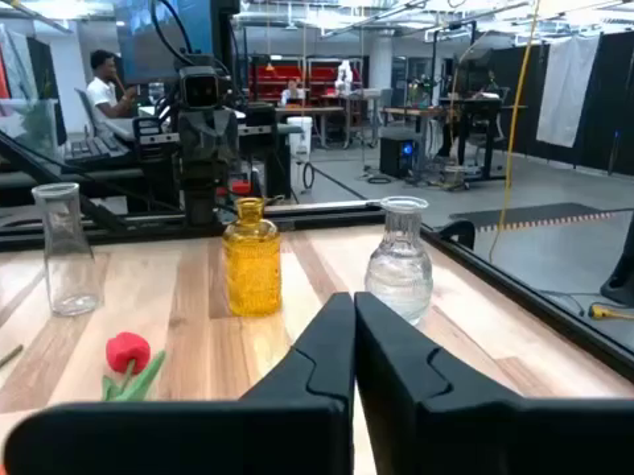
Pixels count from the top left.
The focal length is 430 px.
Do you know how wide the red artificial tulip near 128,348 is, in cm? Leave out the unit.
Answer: 3.6
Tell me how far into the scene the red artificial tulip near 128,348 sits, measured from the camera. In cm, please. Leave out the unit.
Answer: 38.2
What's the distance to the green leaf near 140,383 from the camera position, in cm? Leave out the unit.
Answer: 34.5
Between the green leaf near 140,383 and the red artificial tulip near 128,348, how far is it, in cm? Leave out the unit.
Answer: 4.9
